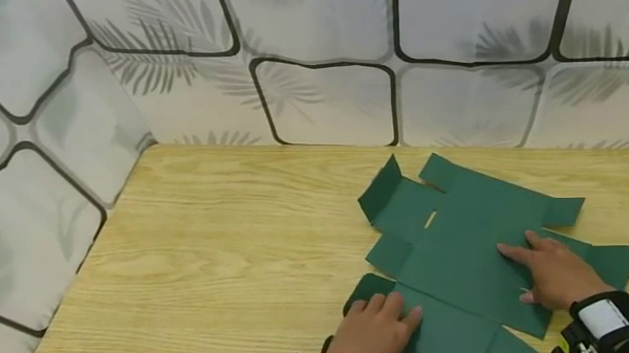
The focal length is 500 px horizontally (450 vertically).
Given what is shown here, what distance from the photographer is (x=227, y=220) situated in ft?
2.41

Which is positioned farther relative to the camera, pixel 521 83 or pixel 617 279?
pixel 521 83

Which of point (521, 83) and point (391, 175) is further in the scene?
point (391, 175)

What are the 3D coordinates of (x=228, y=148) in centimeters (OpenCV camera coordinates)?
(-13.1, -5.0, 82.2)

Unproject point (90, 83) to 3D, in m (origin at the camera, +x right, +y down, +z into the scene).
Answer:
(-0.284, -0.136, 0.708)

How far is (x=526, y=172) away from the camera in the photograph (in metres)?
0.70

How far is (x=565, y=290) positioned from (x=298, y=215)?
14.62 inches

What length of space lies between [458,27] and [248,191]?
0.39 m

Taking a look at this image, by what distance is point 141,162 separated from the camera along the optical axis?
0.83 meters

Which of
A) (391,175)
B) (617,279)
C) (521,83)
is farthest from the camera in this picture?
(391,175)

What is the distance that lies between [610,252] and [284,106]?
0.49m

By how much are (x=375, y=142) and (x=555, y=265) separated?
13.52 inches

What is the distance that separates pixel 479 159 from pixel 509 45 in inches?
8.42

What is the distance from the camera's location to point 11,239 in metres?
0.61

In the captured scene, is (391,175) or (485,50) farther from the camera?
(391,175)

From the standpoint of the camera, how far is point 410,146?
760 millimetres

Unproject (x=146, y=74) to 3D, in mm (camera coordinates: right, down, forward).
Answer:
(-219, -153, 718)

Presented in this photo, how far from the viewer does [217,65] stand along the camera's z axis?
0.68 m

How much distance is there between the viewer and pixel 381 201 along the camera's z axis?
0.70 meters

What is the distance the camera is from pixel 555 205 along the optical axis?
0.65 metres

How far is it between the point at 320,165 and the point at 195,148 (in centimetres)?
20.2

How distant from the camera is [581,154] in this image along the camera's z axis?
0.72 meters

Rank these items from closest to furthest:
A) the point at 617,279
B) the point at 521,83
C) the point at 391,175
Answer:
the point at 617,279
the point at 521,83
the point at 391,175
